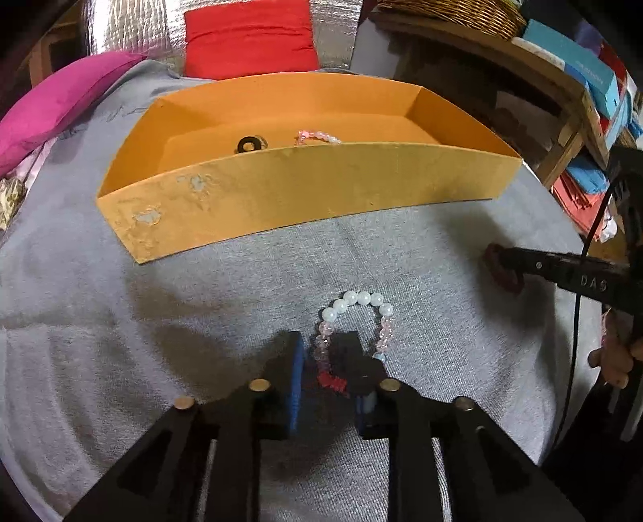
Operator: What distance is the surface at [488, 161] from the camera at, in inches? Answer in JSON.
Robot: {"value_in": 6.4}
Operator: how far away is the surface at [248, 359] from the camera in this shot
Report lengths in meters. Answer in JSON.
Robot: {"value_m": 0.118}
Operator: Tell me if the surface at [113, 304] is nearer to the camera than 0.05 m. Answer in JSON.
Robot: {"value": false}
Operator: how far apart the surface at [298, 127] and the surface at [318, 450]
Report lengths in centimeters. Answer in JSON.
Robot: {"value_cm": 29.9}
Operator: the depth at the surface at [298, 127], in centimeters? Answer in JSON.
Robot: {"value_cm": 24.8}
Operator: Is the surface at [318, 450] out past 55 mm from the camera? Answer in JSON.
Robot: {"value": true}
